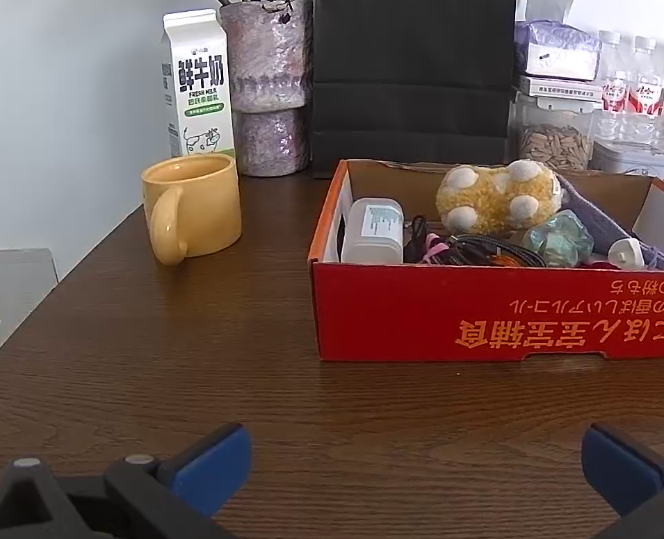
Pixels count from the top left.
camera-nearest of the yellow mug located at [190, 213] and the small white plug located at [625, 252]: the small white plug
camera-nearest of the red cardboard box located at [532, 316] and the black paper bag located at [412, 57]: the red cardboard box
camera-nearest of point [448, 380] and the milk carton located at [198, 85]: point [448, 380]
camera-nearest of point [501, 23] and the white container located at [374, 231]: the white container located at [374, 231]
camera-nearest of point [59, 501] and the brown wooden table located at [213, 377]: point [59, 501]
